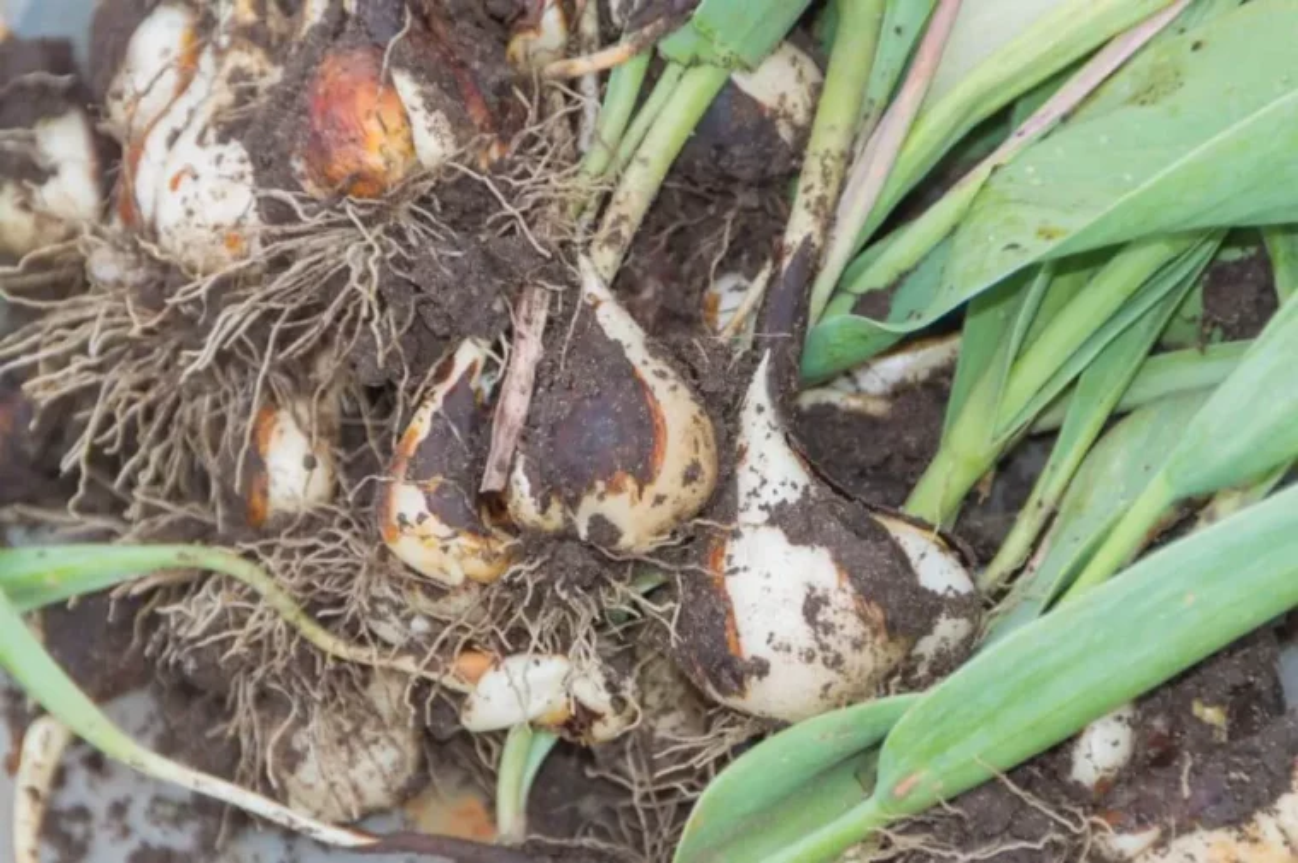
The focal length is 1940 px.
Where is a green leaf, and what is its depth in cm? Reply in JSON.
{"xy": [1081, 428], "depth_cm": 29.9}
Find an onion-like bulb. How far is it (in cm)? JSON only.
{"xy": [812, 585], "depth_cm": 28.2}
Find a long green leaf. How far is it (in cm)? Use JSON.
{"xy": [1095, 504], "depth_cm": 29.5}
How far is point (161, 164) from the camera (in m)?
0.312
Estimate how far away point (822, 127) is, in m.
0.303
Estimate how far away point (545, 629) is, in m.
0.302
